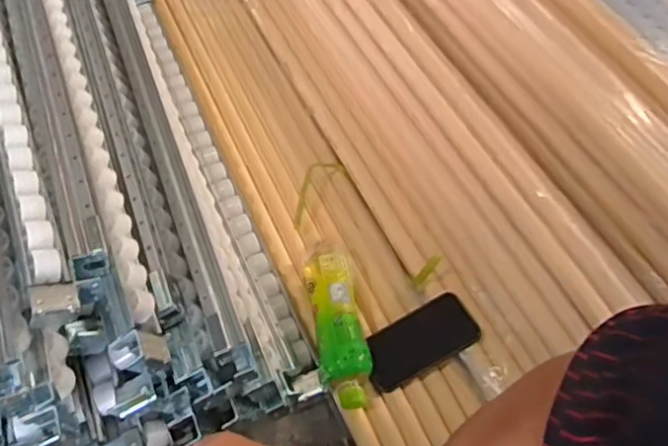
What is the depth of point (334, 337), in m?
0.790
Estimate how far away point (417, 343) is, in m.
0.808
